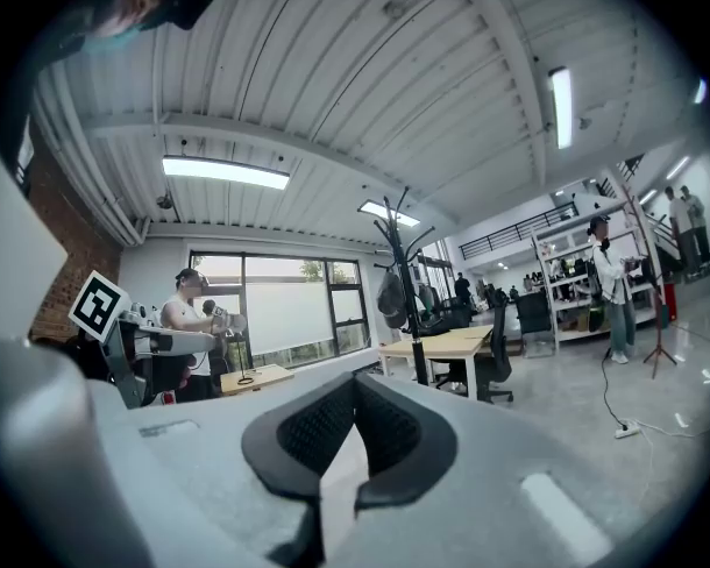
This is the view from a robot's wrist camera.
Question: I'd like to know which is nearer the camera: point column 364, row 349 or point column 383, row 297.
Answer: The nearer one is point column 383, row 297.

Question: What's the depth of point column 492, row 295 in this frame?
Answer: 1.30 metres from the camera.

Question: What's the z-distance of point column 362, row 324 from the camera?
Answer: Somewhere near 4.17 metres.

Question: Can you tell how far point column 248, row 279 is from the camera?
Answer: Close to 2.87 metres.

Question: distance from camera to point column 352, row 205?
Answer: I'd say 2.66 metres.

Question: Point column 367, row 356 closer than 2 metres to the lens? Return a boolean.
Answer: False

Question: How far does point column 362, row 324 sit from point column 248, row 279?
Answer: roughly 2.67 metres

